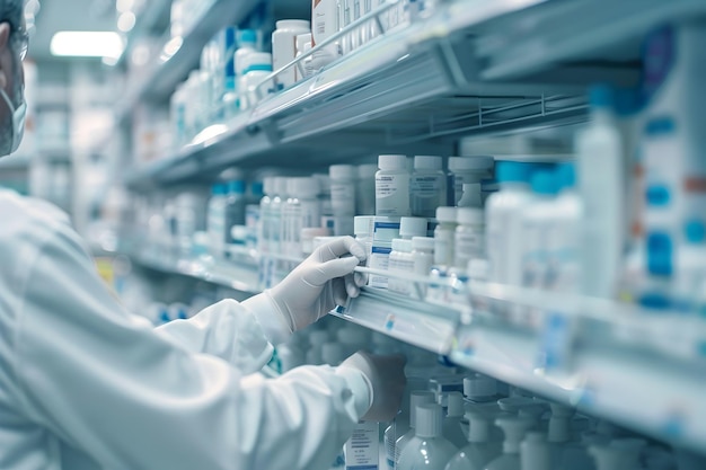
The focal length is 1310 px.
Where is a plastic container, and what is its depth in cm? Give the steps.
Location: (508, 222)
Edge pixels: (502, 282), (513, 161)
Size in the image = √((513 − 502)² + (282 − 161)²) = 121 px
True size ≈ 11.4 cm
Distance from the camera = focal length × true size ÷ size in the image = 1310 × 11.4 ÷ 121 = 123.4 cm
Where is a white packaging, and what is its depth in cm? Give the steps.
Location: (601, 196)
Edge pixels: (601, 86), (601, 295)
Size in the image = 295 − 86 = 209 px
True size ≈ 18.3 cm
Distance from the camera = focal length × true size ÷ size in the image = 1310 × 18.3 ÷ 209 = 114.7 cm
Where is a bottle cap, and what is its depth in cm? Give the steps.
Location: (470, 163)
Edge pixels: (449, 163), (494, 162)
Size in the image = √((494 − 449)² + (163 − 162)²) = 45 px
True size ≈ 5.5 cm
Distance from the camera = focal length × true size ÷ size in the image = 1310 × 5.5 ÷ 45 = 160.1 cm
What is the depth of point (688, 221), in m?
1.084
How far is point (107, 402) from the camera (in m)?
1.369
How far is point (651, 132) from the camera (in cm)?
111.9
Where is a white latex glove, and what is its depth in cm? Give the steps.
Location: (319, 283)
Edge pixels: (283, 316), (362, 246)
Size in the image = √((362 − 283)² + (316 − 246)²) = 106 px
True size ≈ 13.7 cm
Distance from the camera = focal length × true size ÷ size in the image = 1310 × 13.7 ÷ 106 = 169.3 cm
